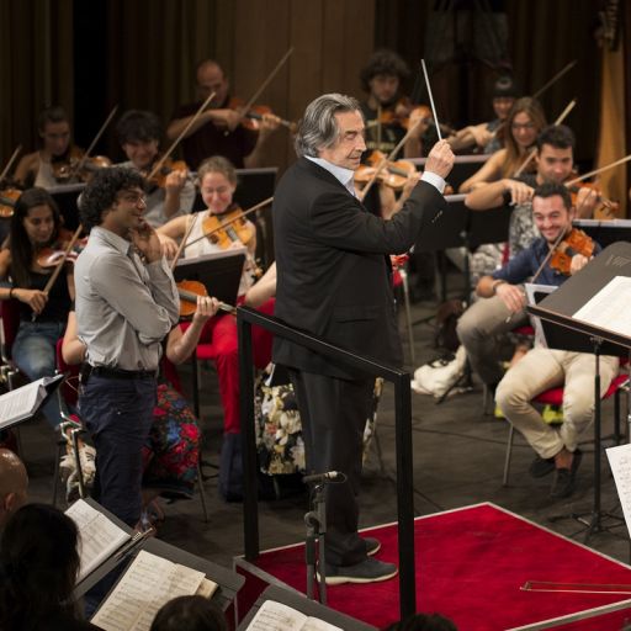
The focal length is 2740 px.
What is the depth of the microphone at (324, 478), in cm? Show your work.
Edges: (303, 478), (346, 476)
Actual span across the line of sight: about 10.1 cm
Span in the image = sqrt((346 - 303)^2 + (478 - 476)^2) = 43 px
Distance from the camera = focal length * actual span / span in the image = 2740 * 10.1 / 43 = 643.6 cm
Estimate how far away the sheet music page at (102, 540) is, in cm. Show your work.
Edges: (76, 578), (131, 528)
Actual span across the line of sight: about 19.0 cm
Span in the image = sqrt((131 - 76)^2 + (578 - 528)^2) = 74 px
Distance from the camera = focal length * actual span / span in the image = 2740 * 19.0 / 74 = 703.5 cm
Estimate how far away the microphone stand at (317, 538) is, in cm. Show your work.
Edges: (315, 475), (316, 600)
Actual span across the line of sight: about 29.2 cm
Span in the image = sqrt((316 - 315)^2 + (600 - 475)^2) = 125 px
Distance from the camera = focal length * actual span / span in the image = 2740 * 29.2 / 125 = 640.1 cm
